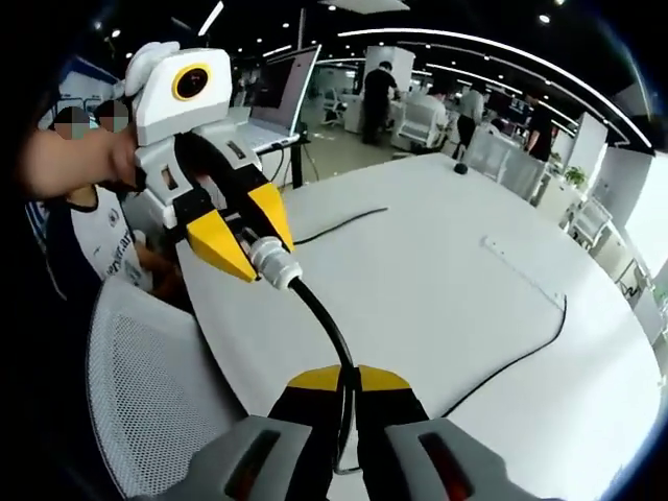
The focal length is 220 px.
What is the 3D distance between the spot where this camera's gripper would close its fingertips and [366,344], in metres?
0.172

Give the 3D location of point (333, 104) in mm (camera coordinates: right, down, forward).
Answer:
(-179, -2961, 3488)

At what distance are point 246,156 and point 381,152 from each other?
3290 millimetres

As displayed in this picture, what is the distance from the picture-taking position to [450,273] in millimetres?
390

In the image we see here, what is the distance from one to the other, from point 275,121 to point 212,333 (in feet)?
1.682

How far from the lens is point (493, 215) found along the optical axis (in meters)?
0.578

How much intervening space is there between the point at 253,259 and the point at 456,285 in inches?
14.49

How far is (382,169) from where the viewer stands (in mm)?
708

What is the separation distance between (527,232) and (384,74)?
10.457ft

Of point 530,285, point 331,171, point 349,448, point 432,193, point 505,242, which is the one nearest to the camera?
point 349,448

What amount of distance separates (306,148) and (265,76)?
8.803ft

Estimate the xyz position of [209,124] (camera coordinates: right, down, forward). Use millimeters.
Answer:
(-110, -111, 132)

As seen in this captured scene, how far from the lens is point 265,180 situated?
5.31 inches

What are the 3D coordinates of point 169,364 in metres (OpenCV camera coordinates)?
(-0.212, 0.129, 0.185)

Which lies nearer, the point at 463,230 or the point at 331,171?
the point at 463,230

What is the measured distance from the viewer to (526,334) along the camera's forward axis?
0.291 metres

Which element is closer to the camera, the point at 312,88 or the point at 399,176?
the point at 399,176

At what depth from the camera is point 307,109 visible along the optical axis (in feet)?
14.253

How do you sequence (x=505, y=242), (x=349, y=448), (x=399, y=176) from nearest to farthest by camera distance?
(x=349, y=448) → (x=505, y=242) → (x=399, y=176)

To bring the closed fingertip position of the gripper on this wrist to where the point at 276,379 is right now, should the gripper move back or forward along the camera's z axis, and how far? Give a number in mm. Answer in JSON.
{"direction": "forward", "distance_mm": 116}

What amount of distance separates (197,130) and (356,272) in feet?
1.026

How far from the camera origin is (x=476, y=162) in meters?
0.955

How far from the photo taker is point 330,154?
2.767m

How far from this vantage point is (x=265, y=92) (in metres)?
0.498

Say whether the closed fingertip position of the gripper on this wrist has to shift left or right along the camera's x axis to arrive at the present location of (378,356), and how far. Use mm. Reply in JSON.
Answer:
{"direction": "right", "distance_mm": 44}

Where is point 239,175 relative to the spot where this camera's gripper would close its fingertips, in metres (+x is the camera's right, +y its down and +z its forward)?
(-0.072, -0.117, 0.002)
